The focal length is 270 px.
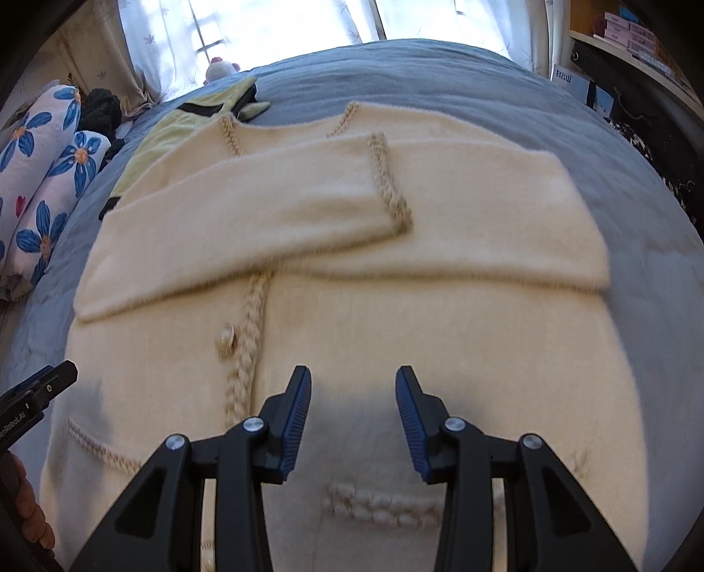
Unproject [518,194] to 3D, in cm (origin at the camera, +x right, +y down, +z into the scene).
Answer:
(14.5, -9.5, 18.9)

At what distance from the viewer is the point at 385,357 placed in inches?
5.57

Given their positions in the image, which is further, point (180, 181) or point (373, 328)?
point (180, 181)

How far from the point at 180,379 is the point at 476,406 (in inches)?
7.05

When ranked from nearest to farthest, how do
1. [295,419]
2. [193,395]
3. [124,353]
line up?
[295,419] → [193,395] → [124,353]

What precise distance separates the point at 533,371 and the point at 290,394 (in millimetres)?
129

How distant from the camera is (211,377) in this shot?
0.477 ft

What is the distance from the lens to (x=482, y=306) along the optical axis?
149mm

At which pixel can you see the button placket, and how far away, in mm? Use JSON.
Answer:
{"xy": [247, 352], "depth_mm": 150}

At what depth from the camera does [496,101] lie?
0.326 meters

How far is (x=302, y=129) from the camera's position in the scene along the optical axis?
0.962 feet

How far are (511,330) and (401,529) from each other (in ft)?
0.406

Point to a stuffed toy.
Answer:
(219, 68)

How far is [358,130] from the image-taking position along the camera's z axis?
0.272 m

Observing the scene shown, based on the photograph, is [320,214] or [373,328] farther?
[320,214]

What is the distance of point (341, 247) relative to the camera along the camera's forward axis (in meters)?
0.177

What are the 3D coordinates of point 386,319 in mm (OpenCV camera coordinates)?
(19, 9, 153)

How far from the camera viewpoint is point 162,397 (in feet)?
0.463
